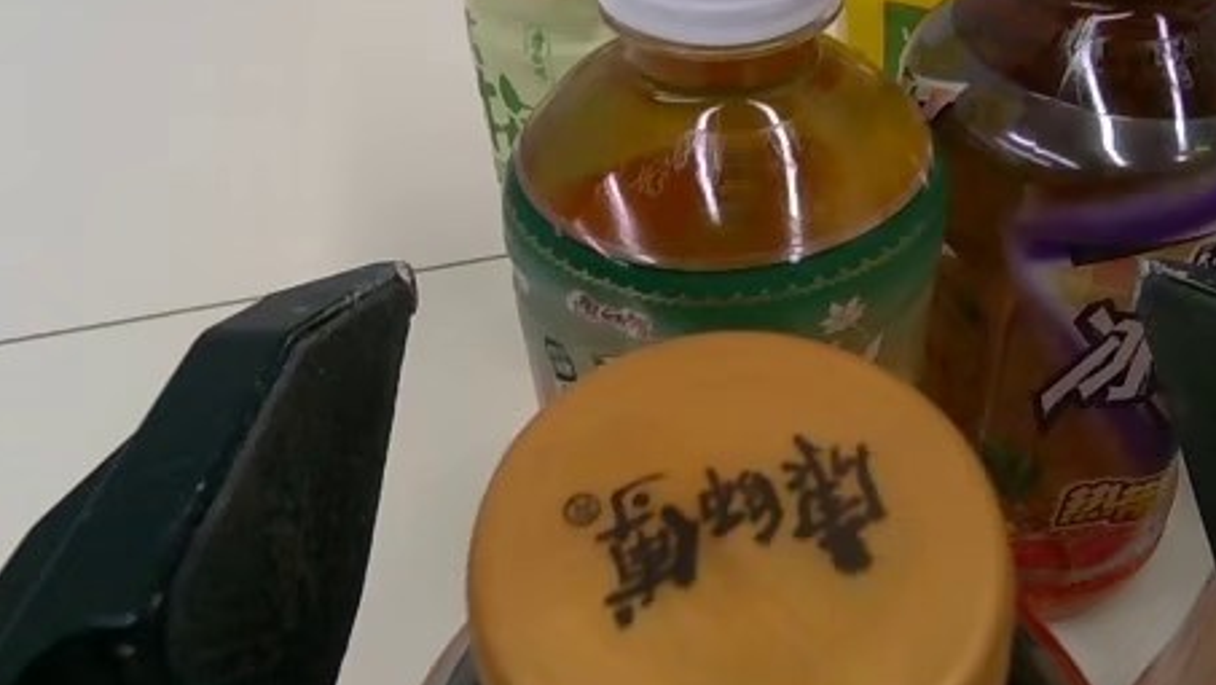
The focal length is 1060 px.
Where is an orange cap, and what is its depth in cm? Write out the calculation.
Pixel: (739, 584)
Edge pixels: (468, 585), (1013, 585)
Apparent size = 1013 - 468 = 545 px
Real size ≈ 3.1 cm
Distance = focal length × real size / apparent size = 1060 × 3.1 / 545 = 6.0 cm
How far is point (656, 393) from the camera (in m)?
0.072
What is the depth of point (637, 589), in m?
0.060
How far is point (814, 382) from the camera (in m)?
0.071
